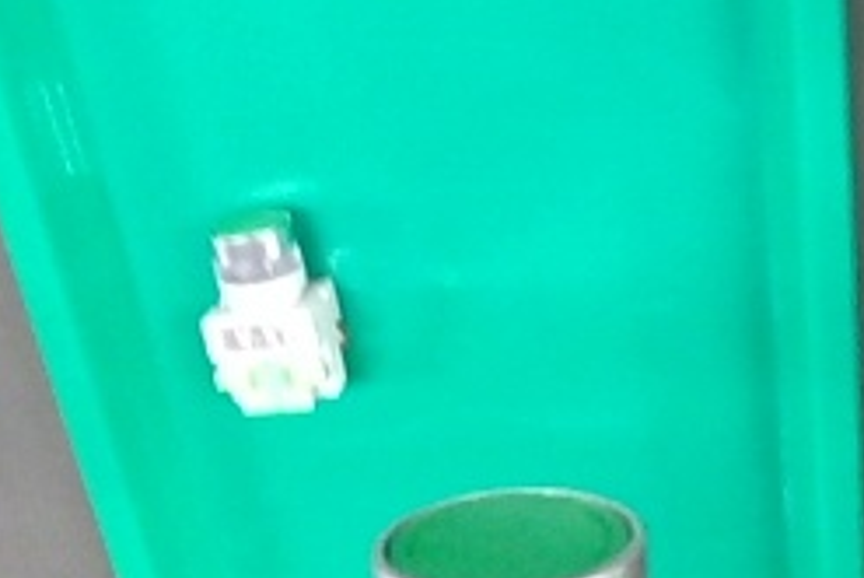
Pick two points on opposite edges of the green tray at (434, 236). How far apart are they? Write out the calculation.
Real span ≈ 26.3 cm
Edge pixels: (21, 286), (848, 187)
Span in the image = √((848 − 21)² + (286 − 187)²) = 833 px
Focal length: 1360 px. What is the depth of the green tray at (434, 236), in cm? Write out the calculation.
Depth = focal length × real span / span in the image = 1360 × 26.3 / 833 = 42.9 cm
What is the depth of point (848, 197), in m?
0.401
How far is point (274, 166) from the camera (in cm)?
43.9
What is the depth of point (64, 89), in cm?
42.6
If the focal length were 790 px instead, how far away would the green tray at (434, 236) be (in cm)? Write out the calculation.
Depth = focal length × real span / span in the image = 790 × 26.3 / 833 = 24.9 cm
